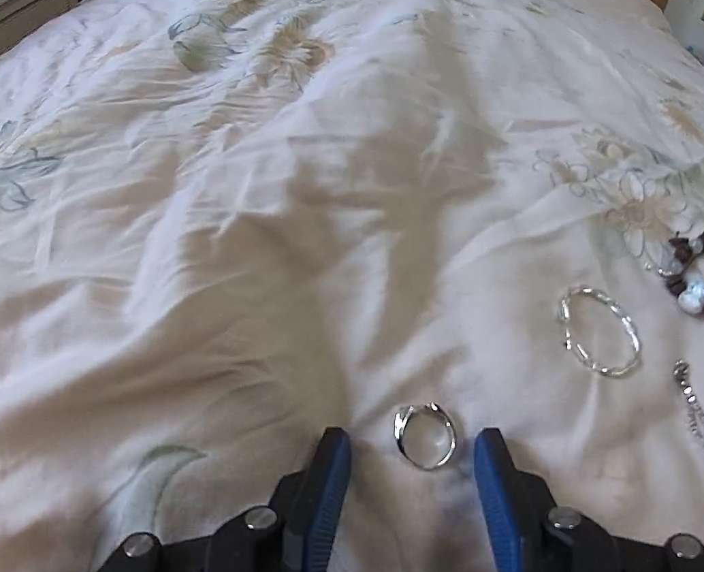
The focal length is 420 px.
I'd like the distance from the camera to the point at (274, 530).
2.8 inches

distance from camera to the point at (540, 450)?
4.2 inches

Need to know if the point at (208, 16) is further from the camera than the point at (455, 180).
Yes

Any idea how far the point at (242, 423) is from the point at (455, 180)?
5.2 inches

